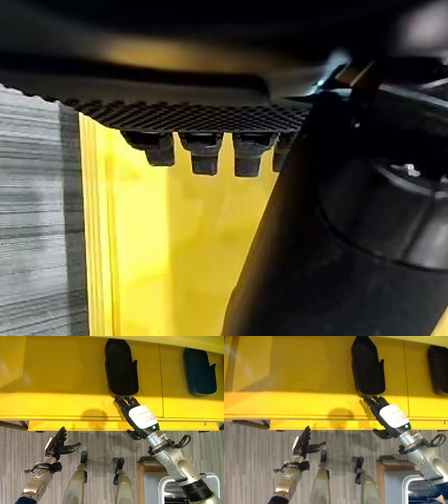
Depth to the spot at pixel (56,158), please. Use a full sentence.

The camera is separated from the spot at pixel (56,158) by 58.6cm.

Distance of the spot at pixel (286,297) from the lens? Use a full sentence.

Seen from the camera, the spot at pixel (286,297) lies at a depth of 7.3cm.

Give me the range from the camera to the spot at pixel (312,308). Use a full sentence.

From the lens, the spot at pixel (312,308) is about 7.1cm away.

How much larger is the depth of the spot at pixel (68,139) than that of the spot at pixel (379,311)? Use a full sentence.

Taking the spot at pixel (379,311) as the reference, the spot at pixel (68,139) is farther away by 53.3cm.

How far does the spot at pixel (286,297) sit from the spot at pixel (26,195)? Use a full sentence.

Between the spot at pixel (26,195) and the spot at pixel (286,297), the distance is 57.2cm.

